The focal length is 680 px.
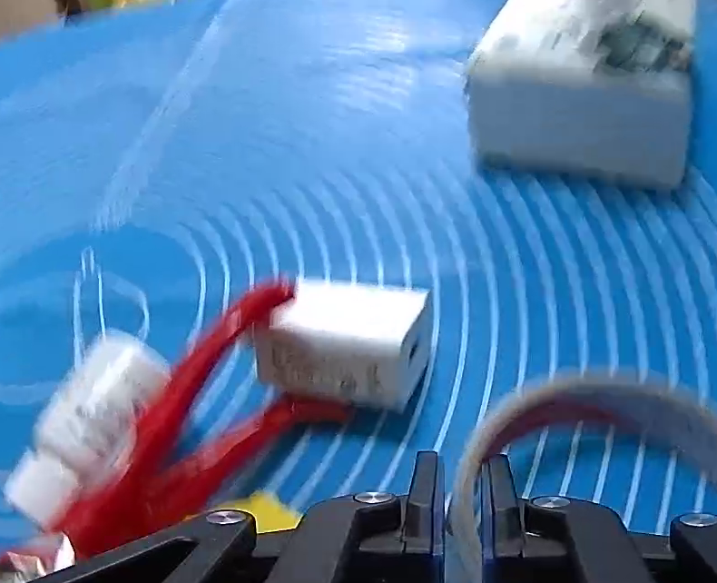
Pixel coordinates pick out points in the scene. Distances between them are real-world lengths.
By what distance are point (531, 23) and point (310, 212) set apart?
121mm

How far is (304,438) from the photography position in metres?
0.206

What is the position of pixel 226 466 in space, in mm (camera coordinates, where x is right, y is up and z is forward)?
(-39, -49, 187)

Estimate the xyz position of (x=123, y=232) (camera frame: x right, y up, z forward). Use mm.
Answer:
(-108, 27, 297)

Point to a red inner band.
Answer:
(650, 397)

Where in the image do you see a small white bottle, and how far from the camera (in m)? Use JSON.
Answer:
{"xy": [92, 415], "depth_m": 0.182}

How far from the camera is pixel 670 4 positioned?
0.263m

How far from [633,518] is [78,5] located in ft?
4.306

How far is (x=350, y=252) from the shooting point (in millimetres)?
260

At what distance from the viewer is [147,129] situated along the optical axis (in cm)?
35.8

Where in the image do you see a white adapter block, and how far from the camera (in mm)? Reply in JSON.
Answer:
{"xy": [346, 347], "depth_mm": 190}

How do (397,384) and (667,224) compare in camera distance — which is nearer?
(397,384)

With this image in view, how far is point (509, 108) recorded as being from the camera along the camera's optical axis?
0.260 metres

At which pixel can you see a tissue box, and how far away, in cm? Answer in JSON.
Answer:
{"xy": [586, 88], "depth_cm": 23.8}

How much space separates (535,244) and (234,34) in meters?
0.282

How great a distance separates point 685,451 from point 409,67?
10.01 inches

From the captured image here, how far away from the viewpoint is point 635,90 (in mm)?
229

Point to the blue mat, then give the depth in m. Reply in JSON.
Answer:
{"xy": [332, 115], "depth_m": 0.331}

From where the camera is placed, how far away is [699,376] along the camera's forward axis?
194 millimetres

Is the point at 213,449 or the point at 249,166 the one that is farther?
the point at 249,166

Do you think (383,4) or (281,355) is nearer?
(281,355)

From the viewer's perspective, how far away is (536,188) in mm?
268
